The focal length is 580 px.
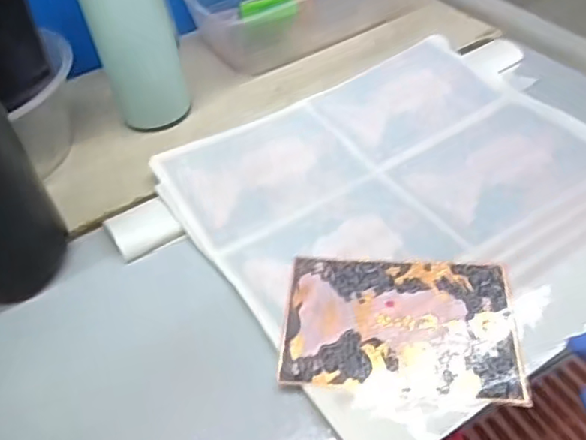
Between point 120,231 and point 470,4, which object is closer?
point 120,231

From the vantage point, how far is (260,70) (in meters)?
0.559

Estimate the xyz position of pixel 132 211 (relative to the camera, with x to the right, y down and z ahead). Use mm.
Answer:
(-121, -7, 433)

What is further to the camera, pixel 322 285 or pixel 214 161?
pixel 214 161

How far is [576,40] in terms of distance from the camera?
0.548 meters

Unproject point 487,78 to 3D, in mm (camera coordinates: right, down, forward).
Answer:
(168, -123, 514)

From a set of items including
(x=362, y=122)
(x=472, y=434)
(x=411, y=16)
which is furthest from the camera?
(x=411, y=16)

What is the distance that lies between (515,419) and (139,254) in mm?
295

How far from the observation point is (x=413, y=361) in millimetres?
341

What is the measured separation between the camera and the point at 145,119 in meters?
0.497

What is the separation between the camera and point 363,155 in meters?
0.465

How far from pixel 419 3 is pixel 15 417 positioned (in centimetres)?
52.6

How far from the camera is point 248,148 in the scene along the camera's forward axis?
46.6cm

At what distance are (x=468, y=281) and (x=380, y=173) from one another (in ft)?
0.382

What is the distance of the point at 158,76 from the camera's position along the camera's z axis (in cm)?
47.6

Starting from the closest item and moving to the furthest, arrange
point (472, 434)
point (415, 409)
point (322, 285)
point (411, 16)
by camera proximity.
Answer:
point (415, 409) → point (322, 285) → point (472, 434) → point (411, 16)

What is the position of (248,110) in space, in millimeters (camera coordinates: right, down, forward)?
(-40, -98, 521)

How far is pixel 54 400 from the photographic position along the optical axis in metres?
0.419

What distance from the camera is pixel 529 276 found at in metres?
0.373

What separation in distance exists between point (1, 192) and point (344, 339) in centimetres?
23.3

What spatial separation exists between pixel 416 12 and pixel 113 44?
1.027ft

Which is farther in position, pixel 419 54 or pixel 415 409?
pixel 419 54

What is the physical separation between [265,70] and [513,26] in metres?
0.247
